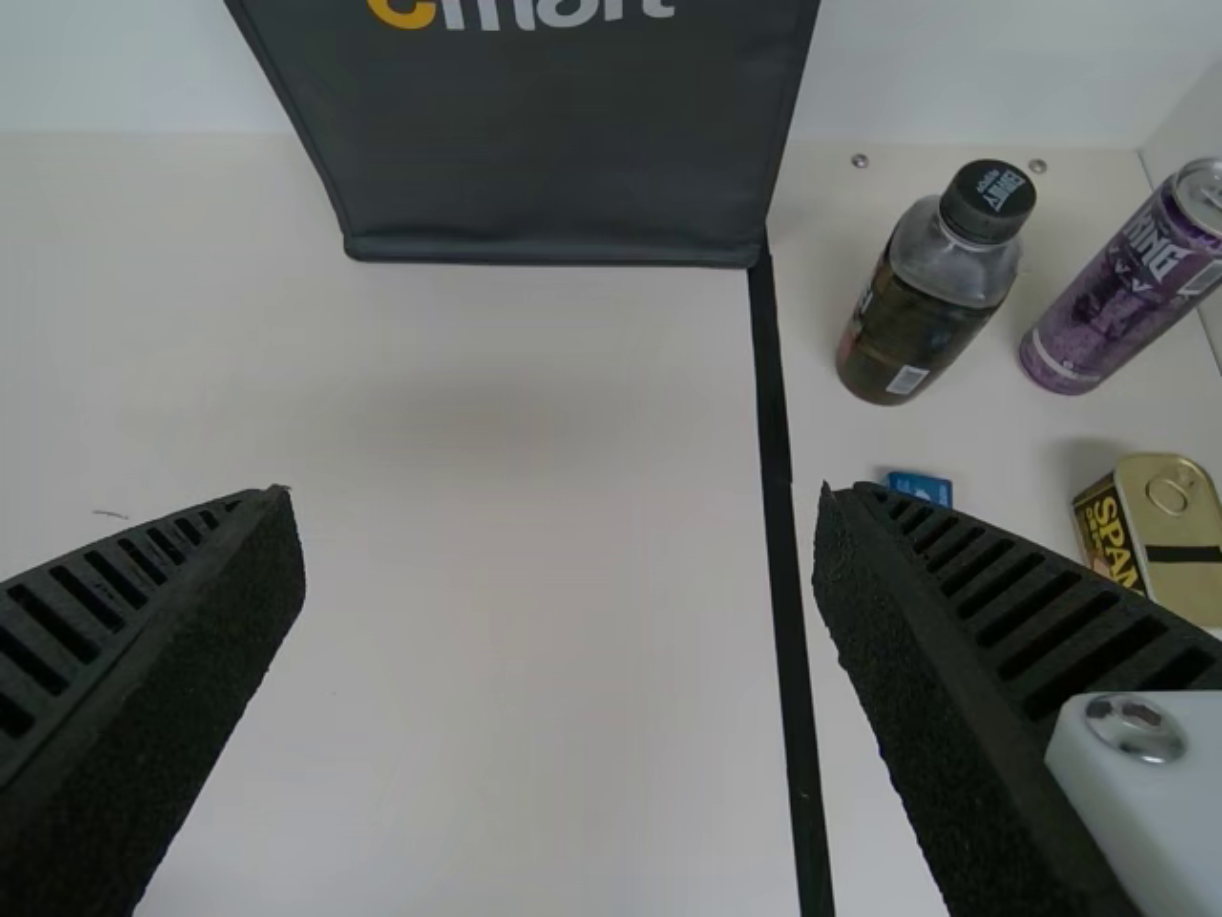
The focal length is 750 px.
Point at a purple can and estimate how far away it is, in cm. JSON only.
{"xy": [1159, 266], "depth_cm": 39.3}
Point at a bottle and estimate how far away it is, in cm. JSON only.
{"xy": [948, 266], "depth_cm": 38.2}
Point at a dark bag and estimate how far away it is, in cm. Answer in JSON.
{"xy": [583, 132], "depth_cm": 44.1}
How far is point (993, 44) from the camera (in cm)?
52.7
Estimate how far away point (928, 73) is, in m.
0.55
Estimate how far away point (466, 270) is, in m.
0.54
